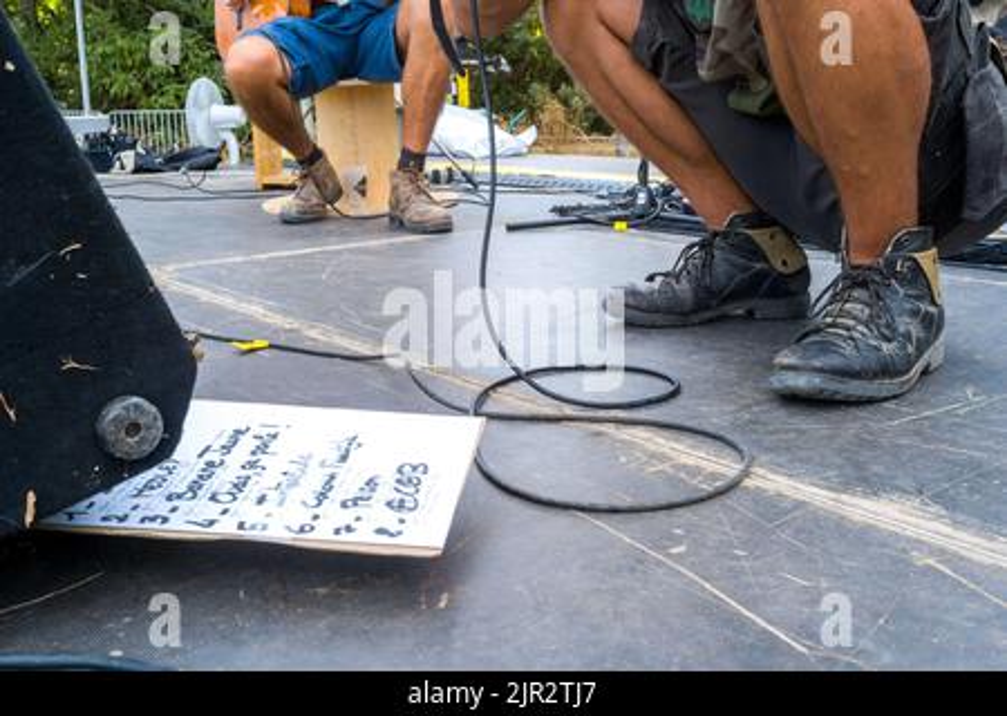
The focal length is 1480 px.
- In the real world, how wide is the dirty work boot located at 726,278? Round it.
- 0.1 metres.
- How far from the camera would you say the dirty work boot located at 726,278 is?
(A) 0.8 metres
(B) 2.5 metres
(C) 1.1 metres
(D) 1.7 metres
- D
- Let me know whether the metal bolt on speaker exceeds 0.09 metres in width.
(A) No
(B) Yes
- A
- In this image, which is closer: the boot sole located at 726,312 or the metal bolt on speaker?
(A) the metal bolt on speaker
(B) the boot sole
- A
